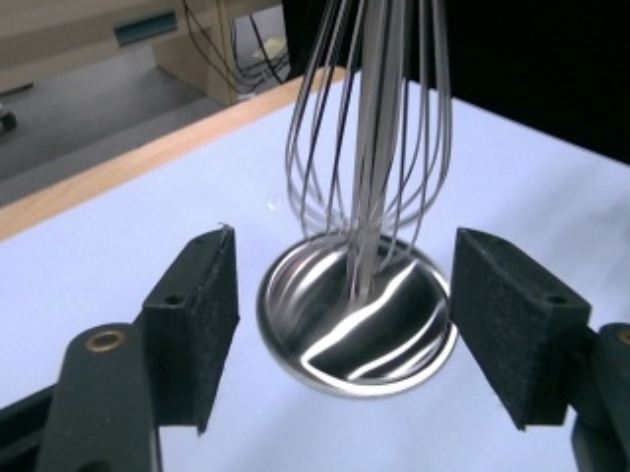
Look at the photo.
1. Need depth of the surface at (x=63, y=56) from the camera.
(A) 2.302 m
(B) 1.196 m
(B) 1.196 m
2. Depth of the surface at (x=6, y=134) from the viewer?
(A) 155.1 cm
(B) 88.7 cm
(A) 155.1 cm
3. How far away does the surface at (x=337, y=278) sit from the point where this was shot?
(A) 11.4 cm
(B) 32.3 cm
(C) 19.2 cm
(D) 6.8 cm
(B) 32.3 cm
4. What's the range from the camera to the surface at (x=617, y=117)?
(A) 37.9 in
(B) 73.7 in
(A) 37.9 in
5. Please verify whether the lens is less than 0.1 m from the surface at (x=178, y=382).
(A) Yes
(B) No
(A) Yes
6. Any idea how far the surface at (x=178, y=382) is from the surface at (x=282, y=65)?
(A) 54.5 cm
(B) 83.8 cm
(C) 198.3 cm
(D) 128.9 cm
(C) 198.3 cm
